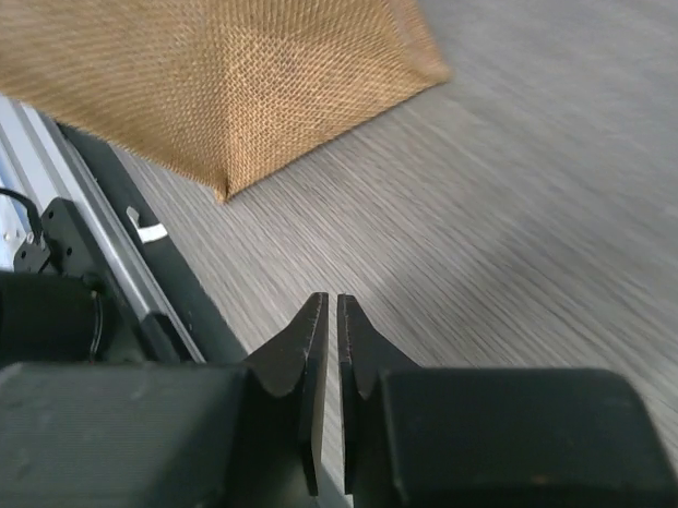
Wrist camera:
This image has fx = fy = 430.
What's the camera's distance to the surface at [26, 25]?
138 millimetres, roughly.

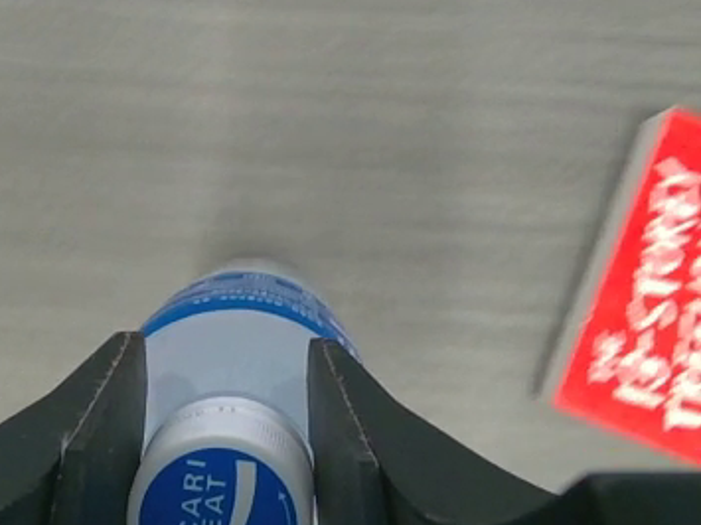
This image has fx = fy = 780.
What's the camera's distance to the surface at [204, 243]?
326 millimetres, roughly.

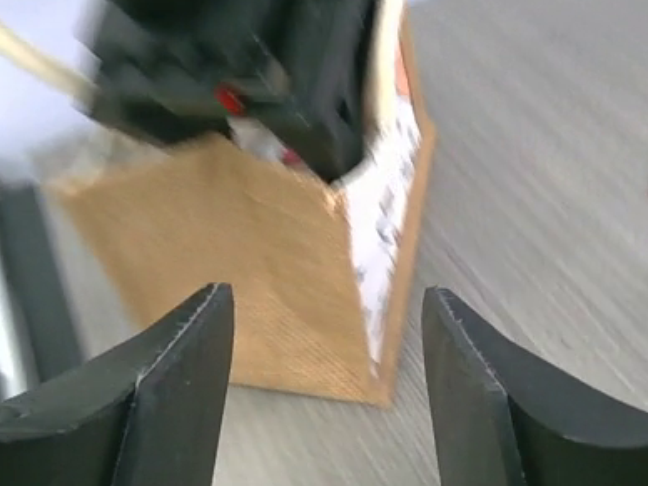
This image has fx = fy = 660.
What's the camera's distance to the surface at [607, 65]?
514 millimetres, roughly.

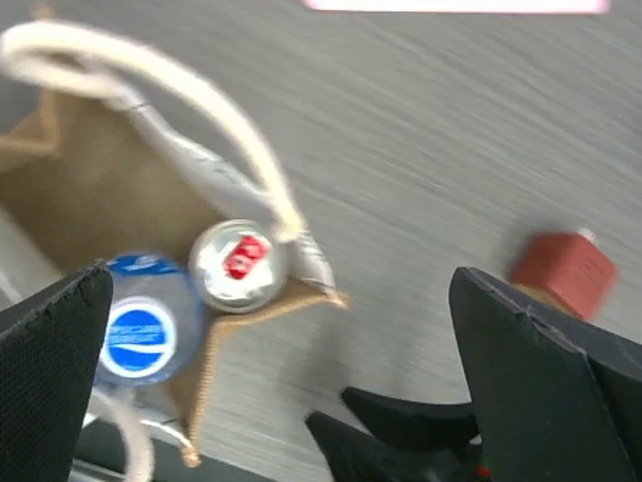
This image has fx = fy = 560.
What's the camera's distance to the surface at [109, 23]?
410 millimetres, roughly.

